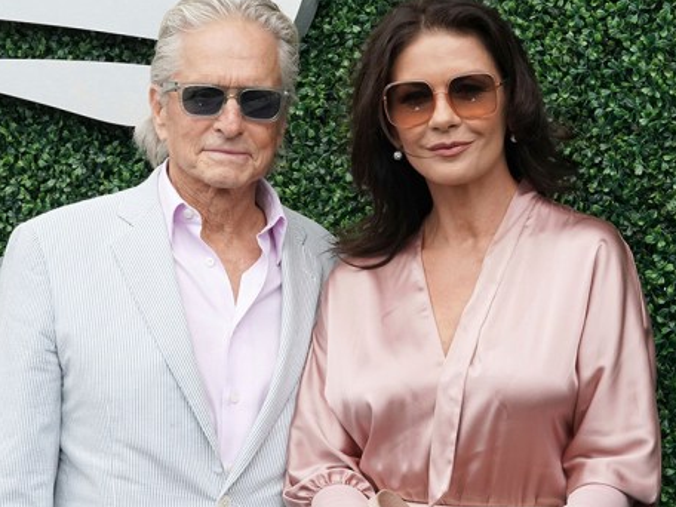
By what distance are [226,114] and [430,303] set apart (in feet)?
1.87

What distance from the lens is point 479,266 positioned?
2777mm

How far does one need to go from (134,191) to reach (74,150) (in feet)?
4.37

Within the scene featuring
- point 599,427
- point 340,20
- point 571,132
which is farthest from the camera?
point 340,20

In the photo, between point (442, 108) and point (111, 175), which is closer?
point (442, 108)

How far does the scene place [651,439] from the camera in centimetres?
255

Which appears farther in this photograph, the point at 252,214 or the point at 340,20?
the point at 340,20

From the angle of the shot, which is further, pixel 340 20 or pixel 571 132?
pixel 340 20

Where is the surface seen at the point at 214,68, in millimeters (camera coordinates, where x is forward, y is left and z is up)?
(2797, 255, 380)

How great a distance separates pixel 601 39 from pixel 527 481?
153 cm

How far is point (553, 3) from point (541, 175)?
1.07 meters

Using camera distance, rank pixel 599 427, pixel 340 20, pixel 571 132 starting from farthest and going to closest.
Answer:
pixel 340 20 → pixel 571 132 → pixel 599 427

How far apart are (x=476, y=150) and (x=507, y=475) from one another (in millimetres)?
653

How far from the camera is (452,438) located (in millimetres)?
2620

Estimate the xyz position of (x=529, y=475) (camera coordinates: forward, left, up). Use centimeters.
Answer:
(262, -37, -43)

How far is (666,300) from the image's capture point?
11.8 feet

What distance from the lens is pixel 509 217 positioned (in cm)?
279

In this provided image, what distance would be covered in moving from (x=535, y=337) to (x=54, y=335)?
3.12 ft

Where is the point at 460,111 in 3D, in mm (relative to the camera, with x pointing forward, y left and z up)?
(2731, -247, 285)

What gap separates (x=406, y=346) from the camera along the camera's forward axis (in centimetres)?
274

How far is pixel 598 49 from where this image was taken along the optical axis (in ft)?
12.1

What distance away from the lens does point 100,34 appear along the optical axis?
418 cm

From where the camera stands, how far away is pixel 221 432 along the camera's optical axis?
2734 millimetres
